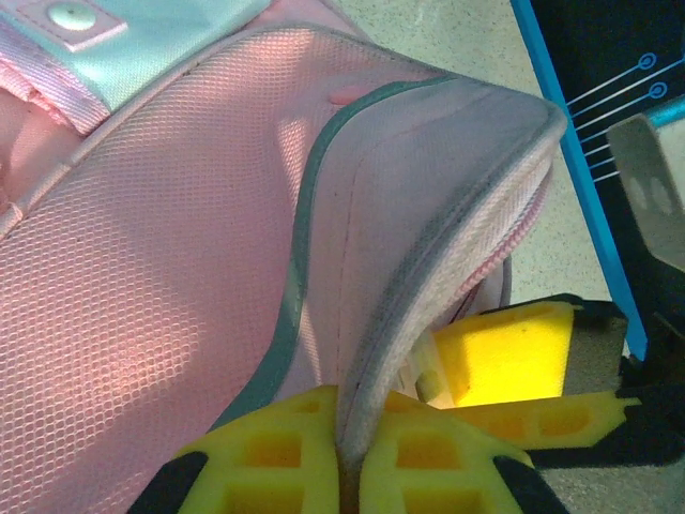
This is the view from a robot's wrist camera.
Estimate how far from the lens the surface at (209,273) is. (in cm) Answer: 16.0cm.
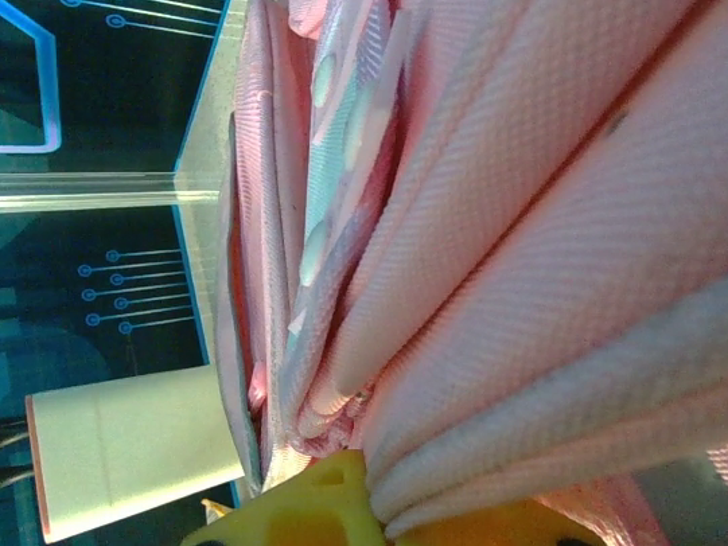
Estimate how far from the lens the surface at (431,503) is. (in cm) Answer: 6.2cm.
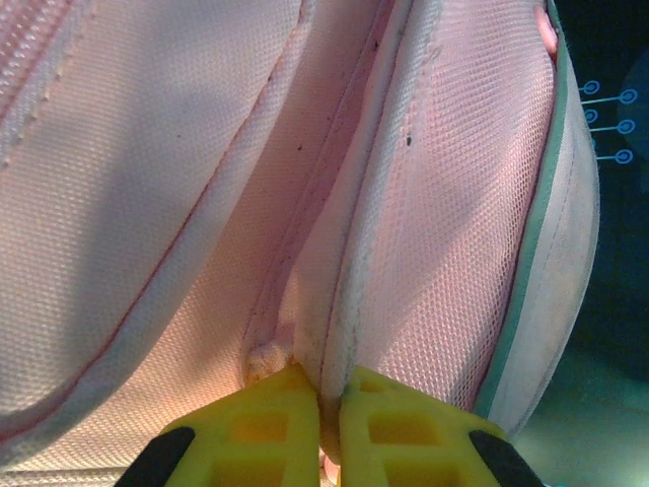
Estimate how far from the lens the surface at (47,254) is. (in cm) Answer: 7.4cm.
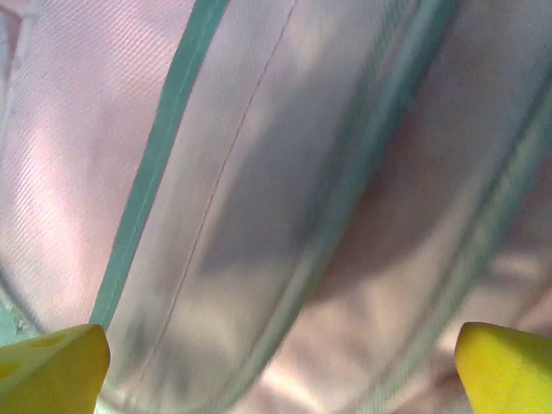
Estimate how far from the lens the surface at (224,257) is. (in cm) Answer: 12.0cm.
